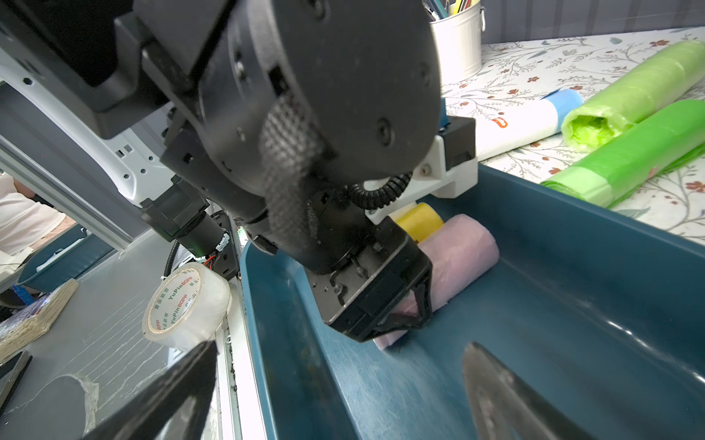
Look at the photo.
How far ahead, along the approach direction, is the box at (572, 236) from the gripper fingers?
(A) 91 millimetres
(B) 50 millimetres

A

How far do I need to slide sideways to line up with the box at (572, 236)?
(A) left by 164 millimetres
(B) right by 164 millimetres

B

